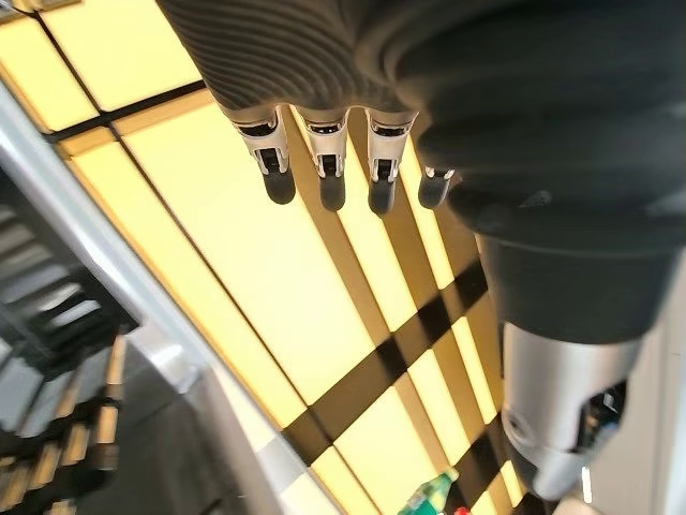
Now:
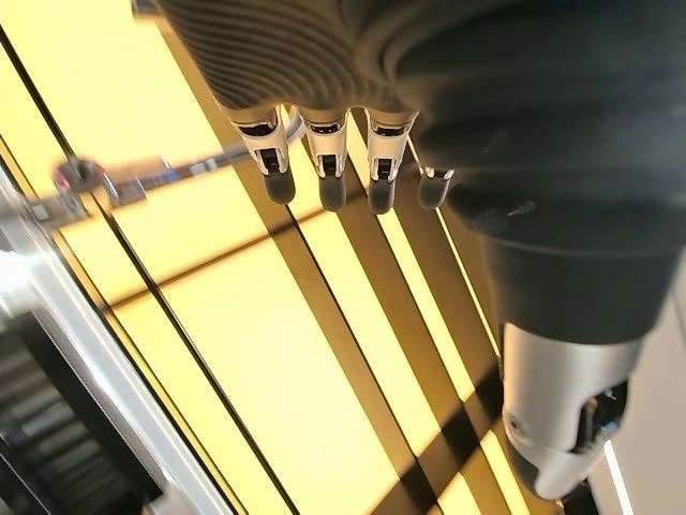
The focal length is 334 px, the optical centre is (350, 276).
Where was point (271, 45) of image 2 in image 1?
on the gripper
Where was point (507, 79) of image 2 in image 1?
on the gripper
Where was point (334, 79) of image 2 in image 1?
on the gripper
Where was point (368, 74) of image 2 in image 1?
on the gripper
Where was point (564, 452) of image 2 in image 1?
on the gripper
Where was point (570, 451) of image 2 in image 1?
on the gripper
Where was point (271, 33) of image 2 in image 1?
on the gripper
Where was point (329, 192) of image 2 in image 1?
on the gripper
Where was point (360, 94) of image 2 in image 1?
on the gripper
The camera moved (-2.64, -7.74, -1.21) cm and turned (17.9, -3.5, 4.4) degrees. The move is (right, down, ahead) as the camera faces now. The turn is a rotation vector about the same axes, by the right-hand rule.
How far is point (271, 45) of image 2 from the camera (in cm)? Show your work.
Match in image 1: it moves with the camera, so can't triangulate
Depth by eye ≈ 6.8 cm
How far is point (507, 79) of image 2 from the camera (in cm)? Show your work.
Match in image 1: it moves with the camera, so can't triangulate
Depth by eye ≈ 5.0 cm
